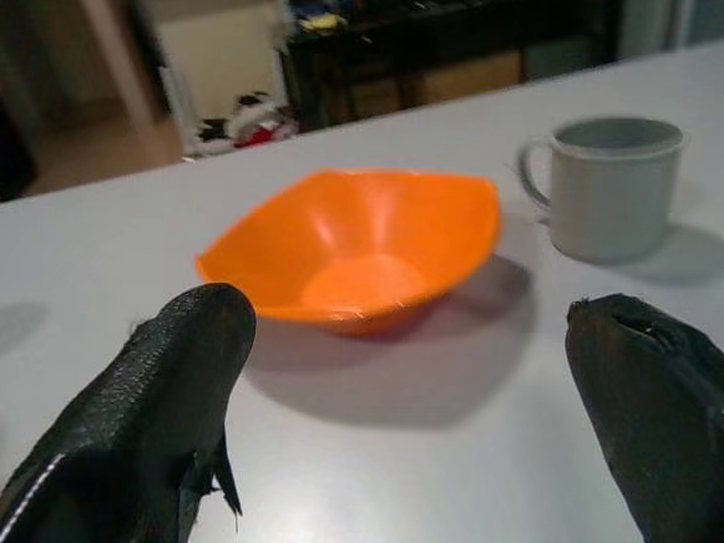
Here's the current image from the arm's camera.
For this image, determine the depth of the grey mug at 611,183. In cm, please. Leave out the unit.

31.7

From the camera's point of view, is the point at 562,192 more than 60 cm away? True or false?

False

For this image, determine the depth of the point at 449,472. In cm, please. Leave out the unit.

23.6

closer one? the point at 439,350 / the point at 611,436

point at 611,436

